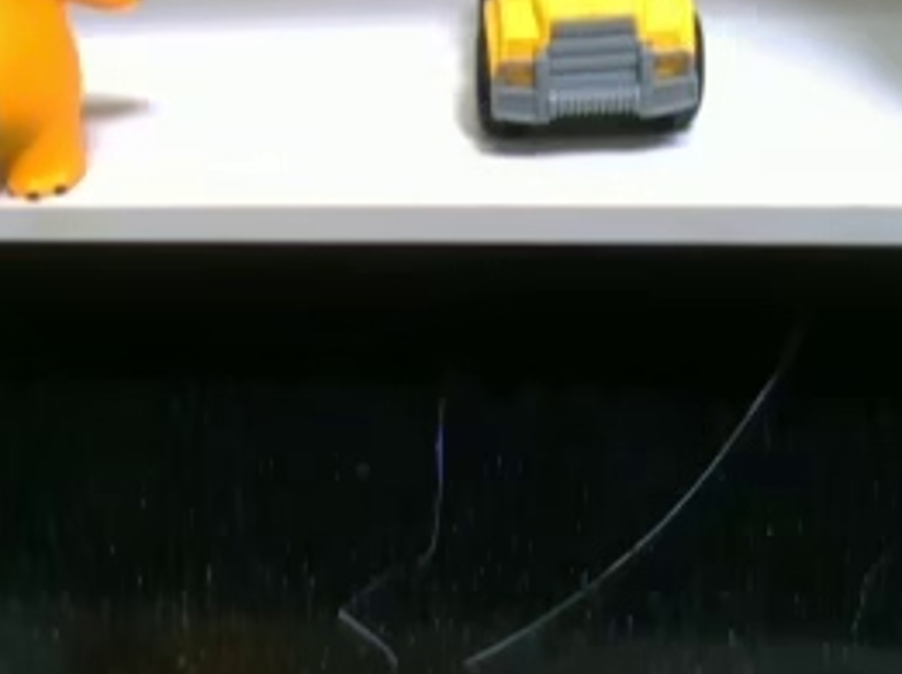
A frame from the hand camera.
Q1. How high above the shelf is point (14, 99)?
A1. 34 mm.

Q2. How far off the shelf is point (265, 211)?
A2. 0 mm.

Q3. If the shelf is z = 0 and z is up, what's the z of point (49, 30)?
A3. 47 mm.

